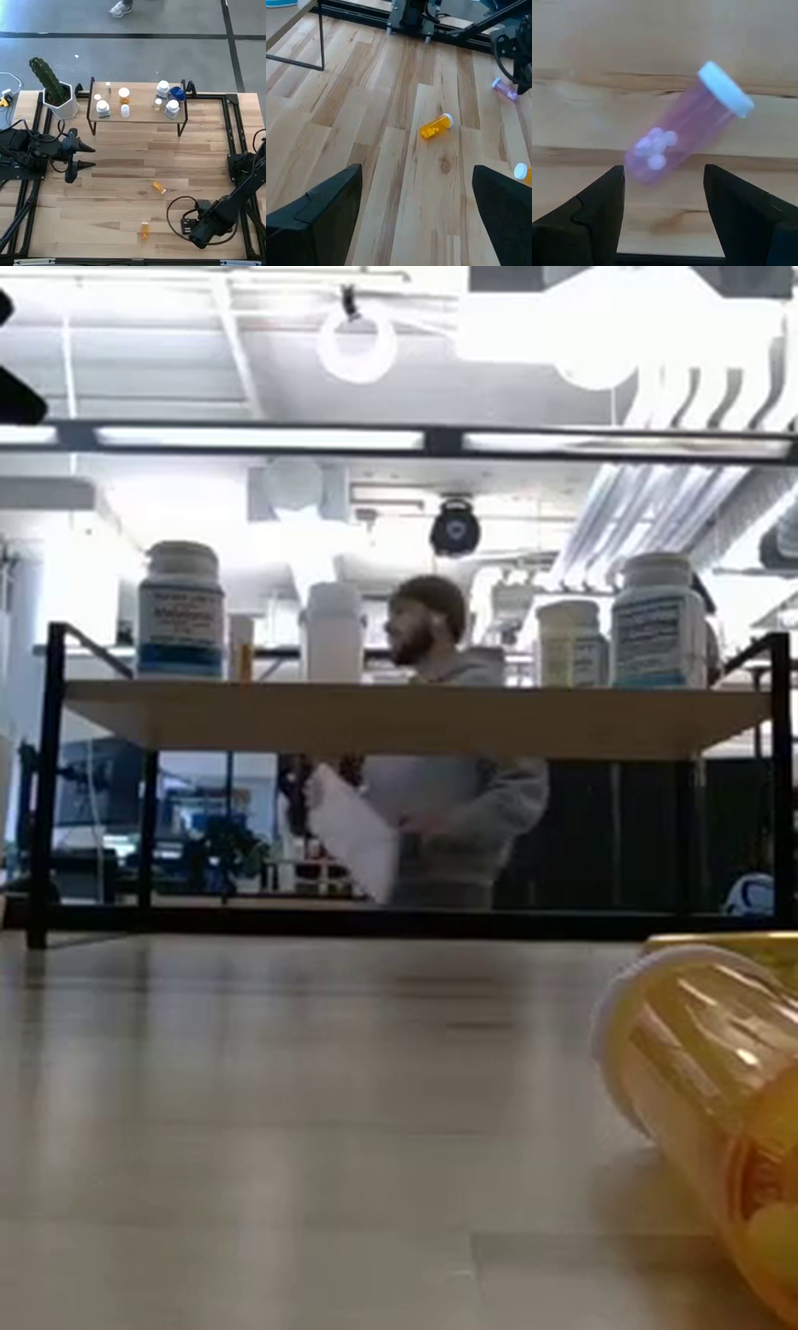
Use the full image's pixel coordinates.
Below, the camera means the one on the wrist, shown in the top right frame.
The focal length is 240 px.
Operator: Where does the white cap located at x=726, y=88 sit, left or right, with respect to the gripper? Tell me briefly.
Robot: The answer is right.
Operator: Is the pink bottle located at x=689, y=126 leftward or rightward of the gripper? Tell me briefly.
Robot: Right.
